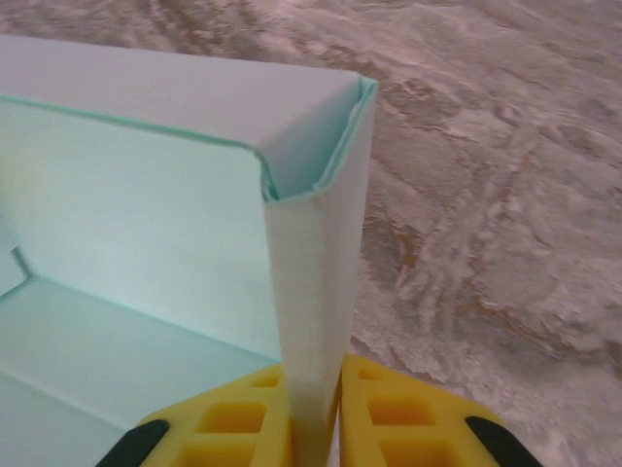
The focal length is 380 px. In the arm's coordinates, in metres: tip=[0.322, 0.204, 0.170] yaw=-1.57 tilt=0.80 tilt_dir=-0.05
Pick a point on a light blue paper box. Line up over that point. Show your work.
Light blue paper box: at (182, 192)
Spot straight below the gripper: (316, 377)
Error right in the picture: about -0.042 m
Error up in the picture: about 0.057 m
Picture right, in the arm's axes = (cos(yaw), sin(yaw)) = (cos(-1.57), sin(-1.57)) = (0.001, -1.000)
Picture up, in the arm's axes = (-sin(yaw), cos(yaw)) = (1.000, 0.001)
Move = error right * picture right + error up * picture up = -0.042 * (0.001, -1.000) + 0.057 * (1.000, 0.001) = (0.057, 0.042) m
Target = tip + move = (0.322, 0.204) + (0.057, 0.042) = (0.379, 0.246) m
Distance to move = sqrt(0.057^2 + 0.042^2) = 0.071 m
Already lined up (within 0.02 m)? 0.071 >= 0.02, so no
